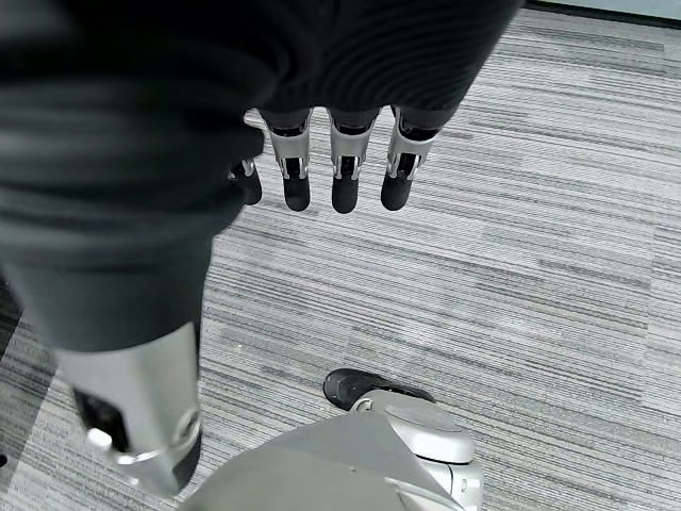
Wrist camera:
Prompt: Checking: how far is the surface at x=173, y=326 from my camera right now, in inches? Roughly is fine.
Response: 3 in.

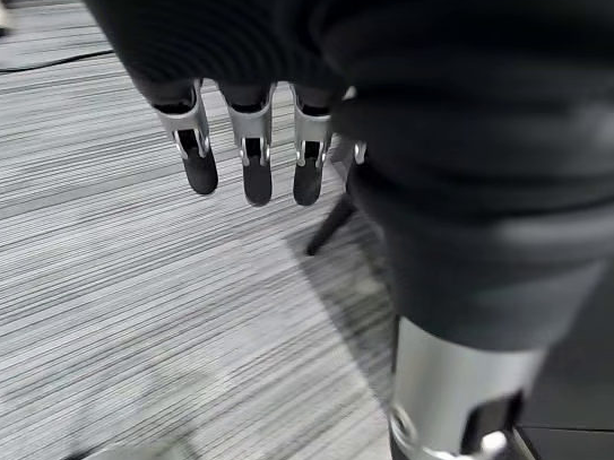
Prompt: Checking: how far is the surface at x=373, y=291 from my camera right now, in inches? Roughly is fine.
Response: 27 in.

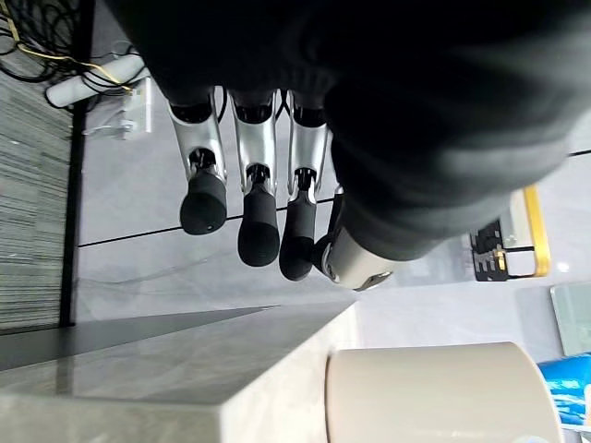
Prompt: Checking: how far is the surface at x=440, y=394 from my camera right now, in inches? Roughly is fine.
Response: 6 in.

